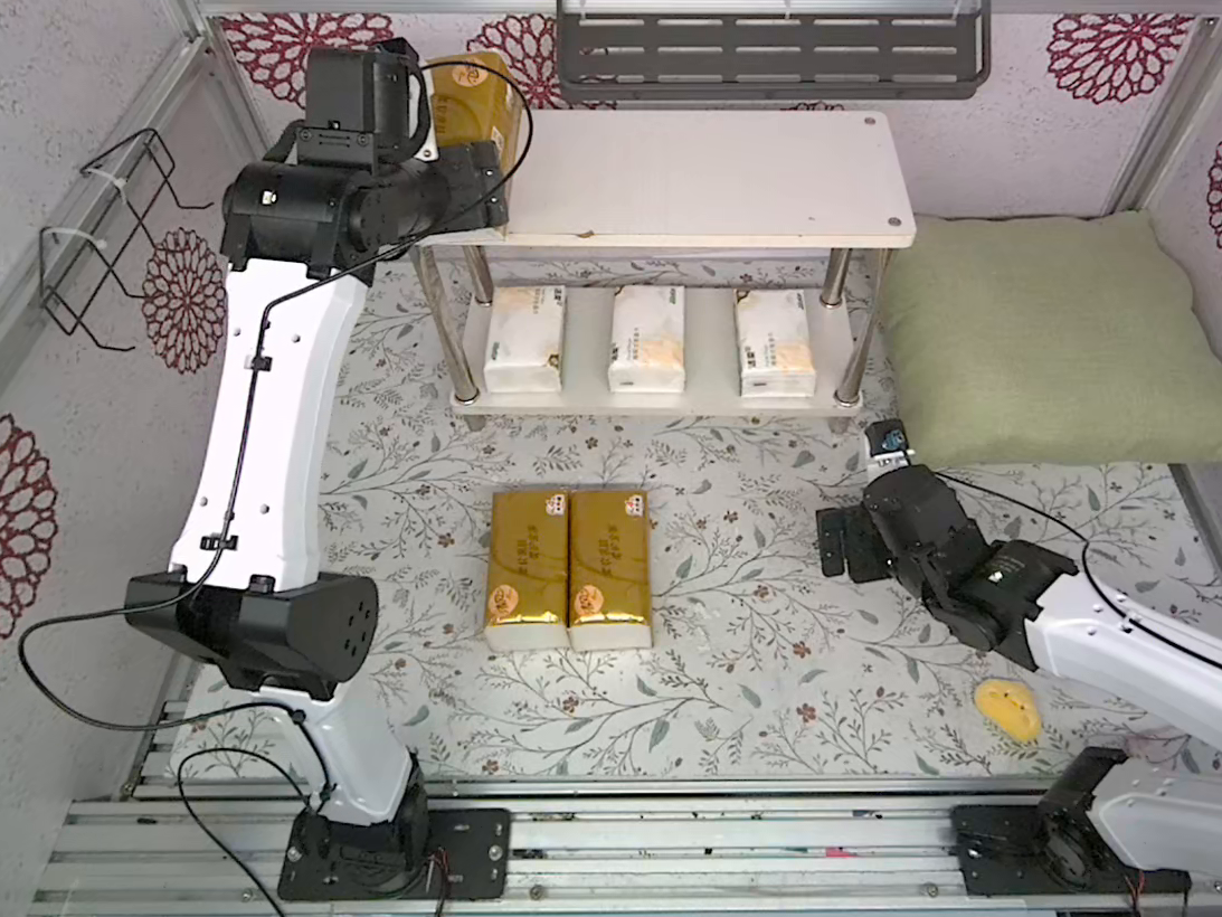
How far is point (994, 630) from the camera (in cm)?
59.8
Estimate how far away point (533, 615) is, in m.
0.828
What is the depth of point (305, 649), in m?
0.450
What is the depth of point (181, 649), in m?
0.464
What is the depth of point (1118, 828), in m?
0.625
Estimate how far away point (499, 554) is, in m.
0.880
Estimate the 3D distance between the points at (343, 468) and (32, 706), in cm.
56.3
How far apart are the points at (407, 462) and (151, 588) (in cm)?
59.0
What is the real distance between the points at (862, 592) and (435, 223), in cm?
60.9
